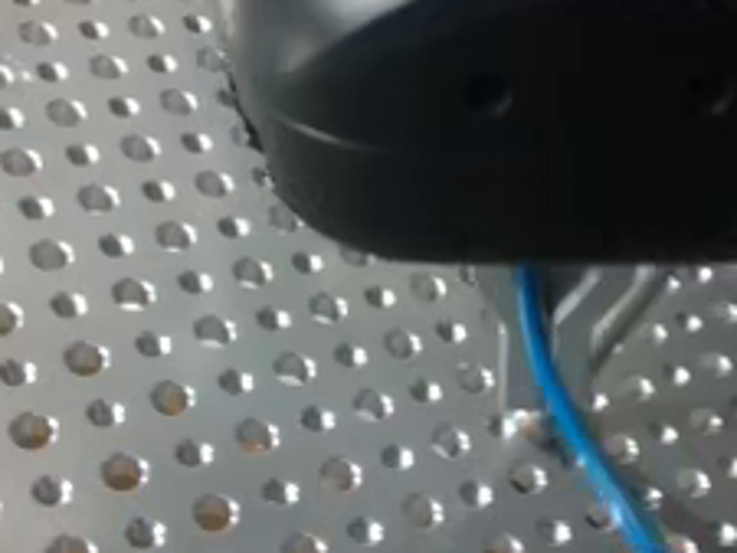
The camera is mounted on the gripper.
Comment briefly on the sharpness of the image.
Soft and somewhat blurry
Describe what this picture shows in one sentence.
A blue cable runs out from beneath a dark, rounded object, over a silvery metal surface covered in rows of round holes or dimples.
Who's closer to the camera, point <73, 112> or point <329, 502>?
Point <329, 502>.
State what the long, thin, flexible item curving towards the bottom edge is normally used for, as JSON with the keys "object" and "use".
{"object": "cable", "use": "carrying power or data"}
